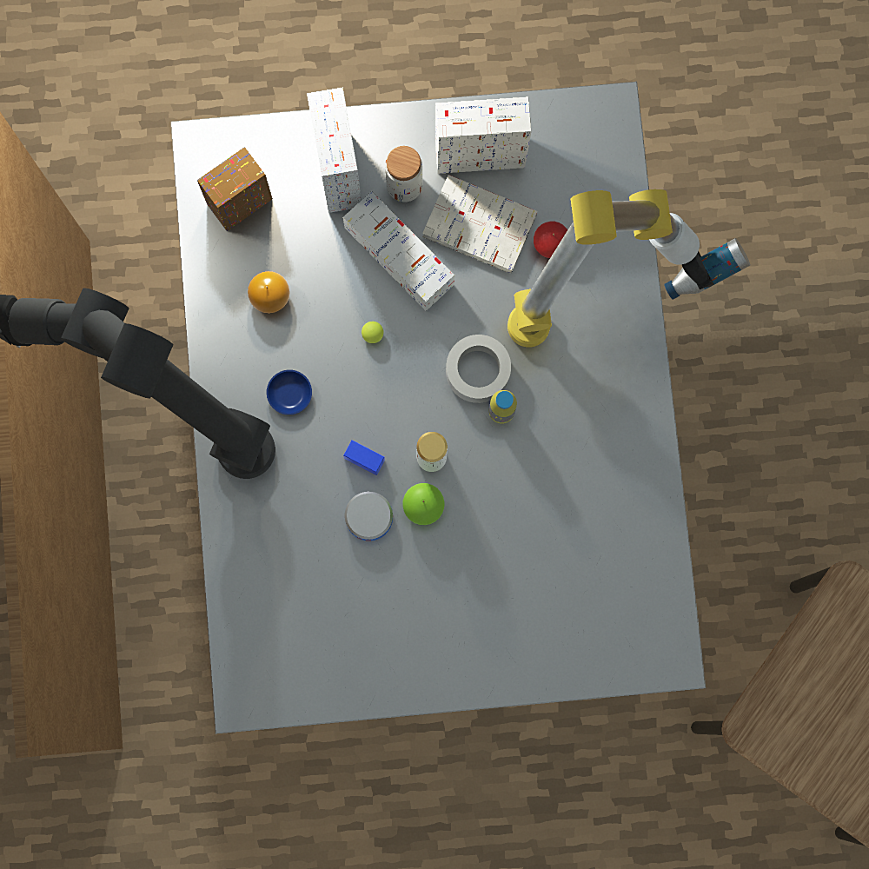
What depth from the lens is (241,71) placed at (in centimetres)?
424.2

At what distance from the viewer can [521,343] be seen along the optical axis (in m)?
3.311

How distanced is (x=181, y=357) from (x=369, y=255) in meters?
0.913

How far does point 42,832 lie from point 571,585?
142.6cm

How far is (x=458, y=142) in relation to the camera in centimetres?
320.6

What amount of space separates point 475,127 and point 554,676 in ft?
3.175

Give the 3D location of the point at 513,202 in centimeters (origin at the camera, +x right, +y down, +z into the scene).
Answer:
(14.3, -42.2, 334.9)

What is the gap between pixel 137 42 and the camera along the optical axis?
4.252m

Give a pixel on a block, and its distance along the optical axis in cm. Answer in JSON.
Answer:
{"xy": [364, 457], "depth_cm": 326.0}

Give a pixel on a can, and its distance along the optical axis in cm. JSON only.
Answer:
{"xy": [432, 451], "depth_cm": 316.8}

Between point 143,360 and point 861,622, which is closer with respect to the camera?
point 143,360

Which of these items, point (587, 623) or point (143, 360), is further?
point (587, 623)

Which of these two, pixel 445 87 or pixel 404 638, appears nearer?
pixel 404 638

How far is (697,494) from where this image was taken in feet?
13.442

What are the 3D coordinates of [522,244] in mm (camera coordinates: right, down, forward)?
(160, -344, 3337)

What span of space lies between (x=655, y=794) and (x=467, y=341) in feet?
4.118

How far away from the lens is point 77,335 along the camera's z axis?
2824 mm

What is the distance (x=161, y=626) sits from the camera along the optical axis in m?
4.045

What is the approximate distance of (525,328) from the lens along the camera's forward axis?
10.469 ft
